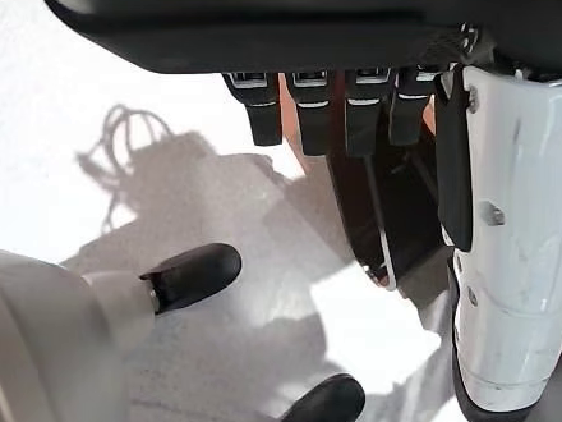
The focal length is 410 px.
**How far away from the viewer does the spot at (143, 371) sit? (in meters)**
About 0.506 m.

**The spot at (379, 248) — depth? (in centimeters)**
About 51.6 cm.

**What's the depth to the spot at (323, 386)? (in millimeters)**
About 533 mm.

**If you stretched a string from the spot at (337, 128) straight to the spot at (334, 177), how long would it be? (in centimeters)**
About 6.7 cm.

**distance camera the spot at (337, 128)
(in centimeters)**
About 39.5 cm.

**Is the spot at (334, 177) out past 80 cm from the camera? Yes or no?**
No.

